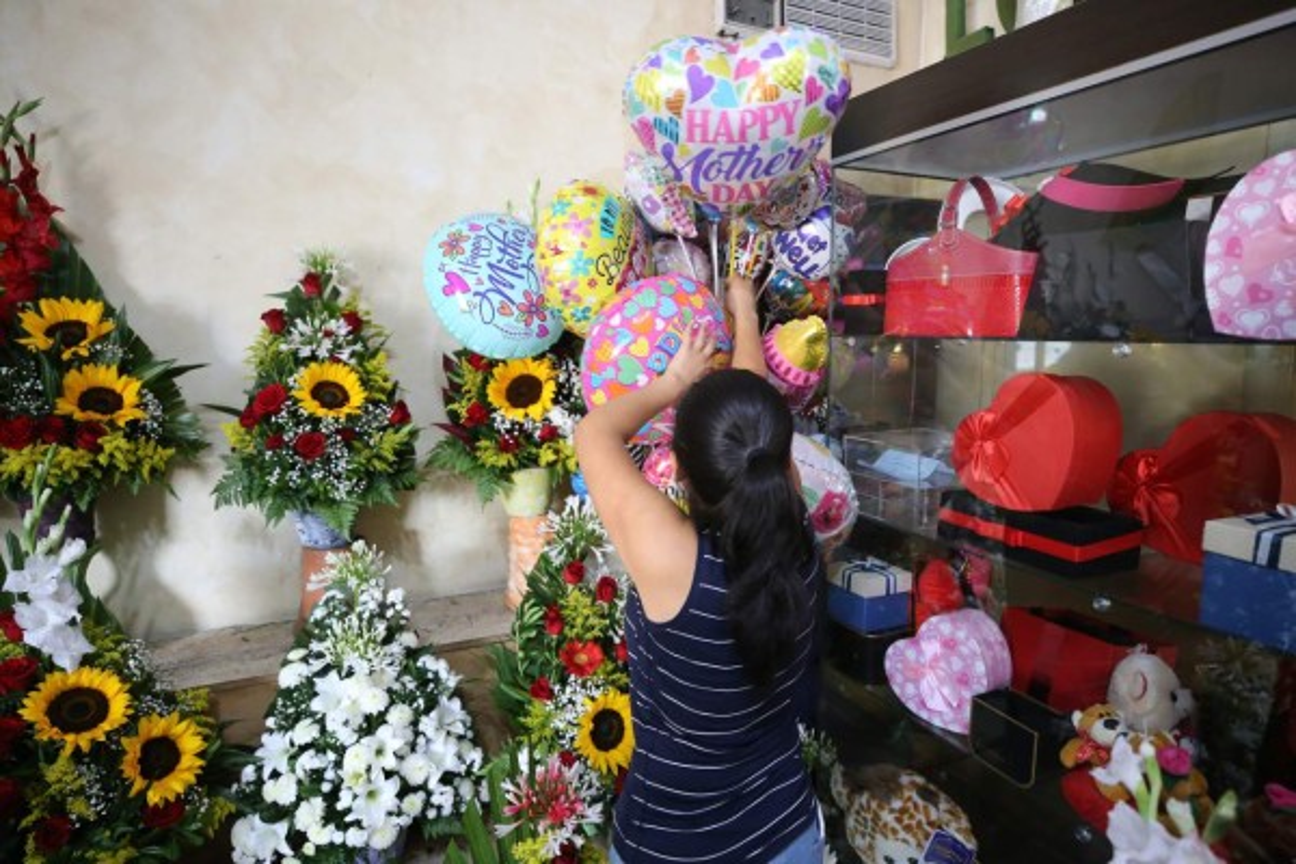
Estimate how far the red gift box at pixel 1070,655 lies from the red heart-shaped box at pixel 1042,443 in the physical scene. about 0.37 meters
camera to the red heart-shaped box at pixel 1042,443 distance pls about 1.42 meters
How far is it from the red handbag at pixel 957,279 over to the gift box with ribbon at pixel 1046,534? about 0.48 meters
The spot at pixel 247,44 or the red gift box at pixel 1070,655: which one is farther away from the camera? the spot at pixel 247,44
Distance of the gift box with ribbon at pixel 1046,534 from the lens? about 1.40 meters
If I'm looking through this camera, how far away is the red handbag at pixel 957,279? about 1.54 meters
